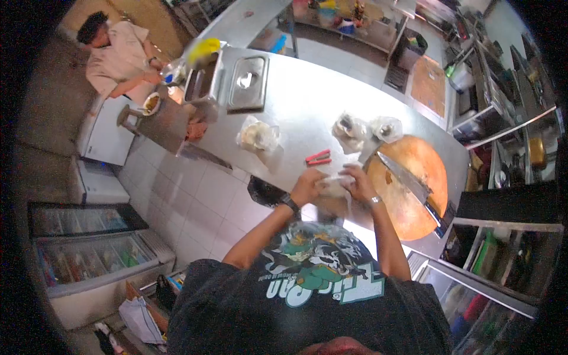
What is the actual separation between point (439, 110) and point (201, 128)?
208.5 centimetres

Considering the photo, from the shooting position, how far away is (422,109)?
1.347 metres

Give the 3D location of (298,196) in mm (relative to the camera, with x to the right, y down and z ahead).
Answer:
(24, 52, 517)

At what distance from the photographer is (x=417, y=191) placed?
54.3 centimetres

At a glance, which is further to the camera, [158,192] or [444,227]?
[158,192]

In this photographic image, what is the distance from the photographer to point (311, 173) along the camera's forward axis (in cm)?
53.1

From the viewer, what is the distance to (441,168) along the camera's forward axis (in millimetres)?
537

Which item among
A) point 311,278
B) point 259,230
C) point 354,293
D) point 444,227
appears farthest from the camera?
point 444,227

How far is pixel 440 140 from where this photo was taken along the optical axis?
0.579 m

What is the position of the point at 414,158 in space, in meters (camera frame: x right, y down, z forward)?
(0.460, -0.073, 0.558)

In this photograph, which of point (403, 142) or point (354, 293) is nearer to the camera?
point (354, 293)

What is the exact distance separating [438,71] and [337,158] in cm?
212.0

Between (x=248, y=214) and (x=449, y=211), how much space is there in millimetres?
1349

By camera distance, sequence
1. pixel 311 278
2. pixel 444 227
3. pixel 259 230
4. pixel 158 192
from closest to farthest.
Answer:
pixel 311 278 < pixel 259 230 < pixel 444 227 < pixel 158 192

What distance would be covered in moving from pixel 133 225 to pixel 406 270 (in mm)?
2335

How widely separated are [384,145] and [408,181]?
0.515ft

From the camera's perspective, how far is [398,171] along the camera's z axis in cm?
56.2

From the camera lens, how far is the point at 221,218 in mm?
1465

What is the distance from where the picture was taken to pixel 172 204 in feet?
5.131

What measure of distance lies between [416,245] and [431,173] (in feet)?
0.971

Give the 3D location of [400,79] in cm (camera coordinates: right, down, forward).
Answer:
(109.9, -98.4, 137.3)

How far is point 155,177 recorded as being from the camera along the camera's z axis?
1564mm
